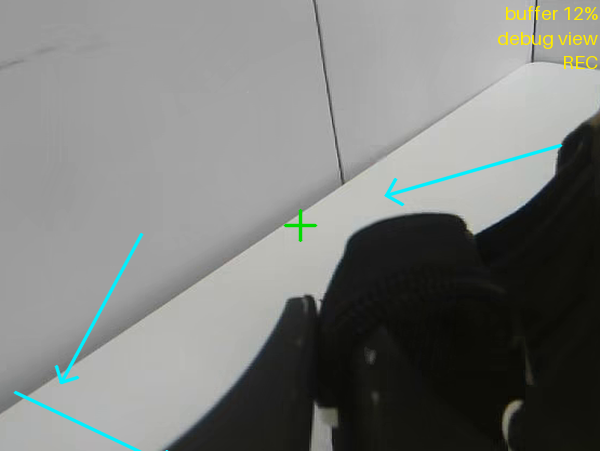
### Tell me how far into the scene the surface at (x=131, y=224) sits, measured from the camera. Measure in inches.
17.8 inches

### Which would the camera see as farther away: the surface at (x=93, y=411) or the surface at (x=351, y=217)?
The surface at (x=351, y=217)

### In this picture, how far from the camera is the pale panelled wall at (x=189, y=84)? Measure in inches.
17.3 inches

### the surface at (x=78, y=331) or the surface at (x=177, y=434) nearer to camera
The surface at (x=177, y=434)

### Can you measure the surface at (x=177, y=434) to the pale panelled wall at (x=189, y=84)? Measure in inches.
10.5 inches

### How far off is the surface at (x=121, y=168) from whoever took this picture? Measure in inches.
16.9 inches

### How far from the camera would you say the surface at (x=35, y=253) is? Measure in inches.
16.1 inches

